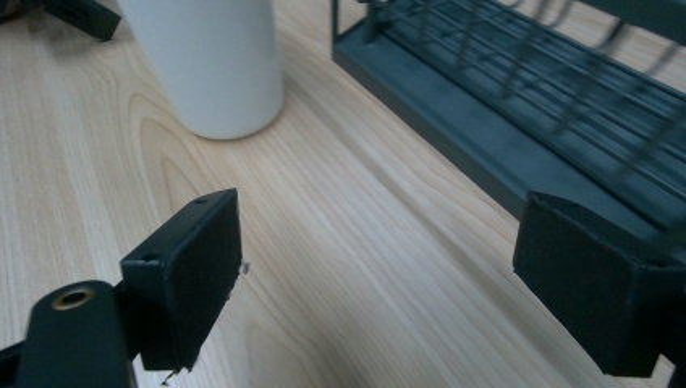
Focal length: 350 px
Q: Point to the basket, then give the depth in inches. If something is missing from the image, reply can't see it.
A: (x=516, y=104), 7.3 inches
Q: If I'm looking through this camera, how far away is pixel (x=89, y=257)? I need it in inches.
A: 6.3 inches from the camera.
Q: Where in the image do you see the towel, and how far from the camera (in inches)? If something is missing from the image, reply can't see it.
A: can't see it
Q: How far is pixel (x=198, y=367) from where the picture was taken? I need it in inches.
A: The depth is 5.2 inches.
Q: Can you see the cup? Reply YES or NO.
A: YES.
